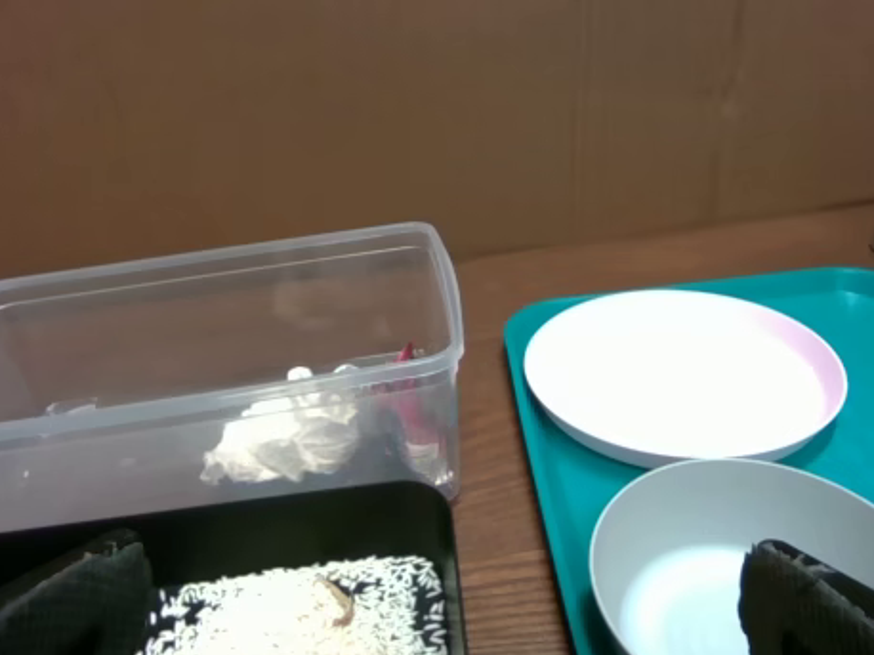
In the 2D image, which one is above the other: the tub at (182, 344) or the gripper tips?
the tub at (182, 344)
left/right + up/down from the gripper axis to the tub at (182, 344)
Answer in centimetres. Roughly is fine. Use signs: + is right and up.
(-19, -12)
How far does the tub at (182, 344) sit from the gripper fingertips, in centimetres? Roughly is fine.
40
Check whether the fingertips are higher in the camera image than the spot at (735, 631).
yes
